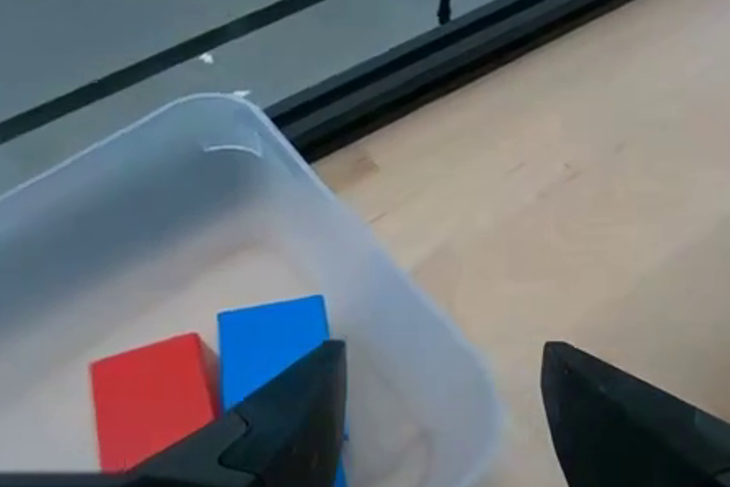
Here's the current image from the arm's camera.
tool tip to the red block @ (154, 385) along axis = 3 cm
the red block @ (154, 385) offset left or right of the jaws = Left 7 cm
the blue block @ (268, 332) side relative to gripper (left/right) = Left
the blue block @ (268, 332) along-axis offset from the jaw tips = 4 cm
